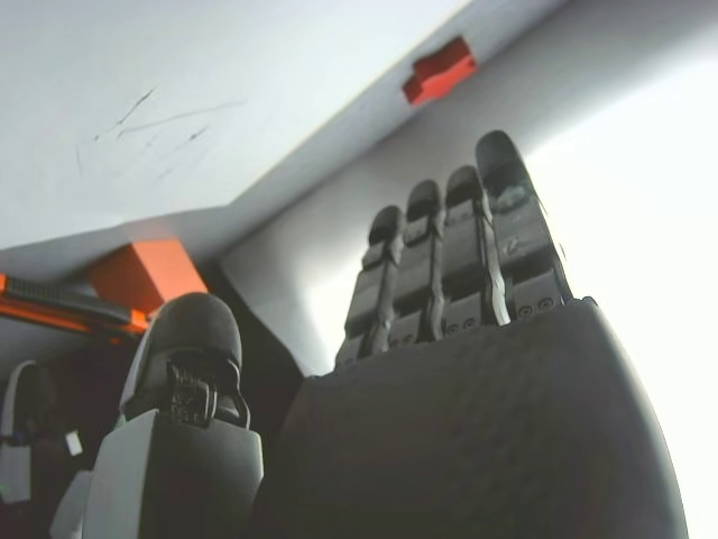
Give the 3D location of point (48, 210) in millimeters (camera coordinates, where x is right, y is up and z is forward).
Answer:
(-181, 41, 196)

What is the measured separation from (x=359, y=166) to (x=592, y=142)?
0.251 metres

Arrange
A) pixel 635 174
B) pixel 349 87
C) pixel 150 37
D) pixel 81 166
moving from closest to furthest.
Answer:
pixel 150 37
pixel 81 166
pixel 349 87
pixel 635 174

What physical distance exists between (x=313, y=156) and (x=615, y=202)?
297mm

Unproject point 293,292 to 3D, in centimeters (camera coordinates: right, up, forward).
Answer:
(-13.7, -0.9, 55.8)

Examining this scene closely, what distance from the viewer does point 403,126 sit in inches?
16.43

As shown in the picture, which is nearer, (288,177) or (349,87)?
(349,87)

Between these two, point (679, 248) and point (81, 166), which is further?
point (679, 248)

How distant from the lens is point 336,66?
8.32 inches

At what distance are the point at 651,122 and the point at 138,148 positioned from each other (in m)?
0.394

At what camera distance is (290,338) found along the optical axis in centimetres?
59.3

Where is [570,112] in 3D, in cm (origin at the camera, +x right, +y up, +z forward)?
(17.4, 16.2, 34.4)

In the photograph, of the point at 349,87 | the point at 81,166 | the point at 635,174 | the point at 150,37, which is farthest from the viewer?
the point at 635,174

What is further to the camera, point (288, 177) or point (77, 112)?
point (288, 177)

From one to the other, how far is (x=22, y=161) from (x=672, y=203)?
46.2cm

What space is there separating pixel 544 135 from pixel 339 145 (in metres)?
0.201

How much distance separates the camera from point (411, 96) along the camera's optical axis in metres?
0.304

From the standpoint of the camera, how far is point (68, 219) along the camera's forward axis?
21.7 cm

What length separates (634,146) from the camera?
33.5 centimetres

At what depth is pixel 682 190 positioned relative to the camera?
0.333 m

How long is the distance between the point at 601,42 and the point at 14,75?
1.290 feet

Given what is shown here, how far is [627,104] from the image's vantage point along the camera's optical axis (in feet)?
1.064

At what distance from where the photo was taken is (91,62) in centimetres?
12.4
